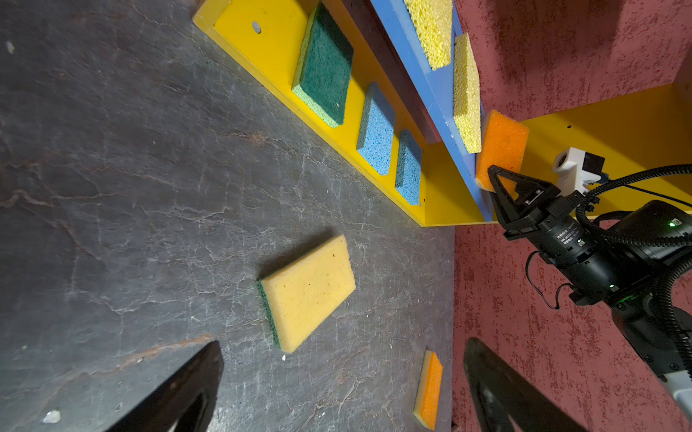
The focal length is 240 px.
- What's the depth of the yellow-faced sponge at (309, 292) in this frame?
- Around 251 mm.
- Find the real distance, not the image one, between the yellow-faced sponge at (309, 292) and the spot at (378, 277).
- The distance is about 180 mm.
- Where along the depth axis is the spot at (123, 69), counting from the camera?
- Depth: 162 mm.
- What distance separates the spot at (134, 220) from the camera?
- 161 mm or so.
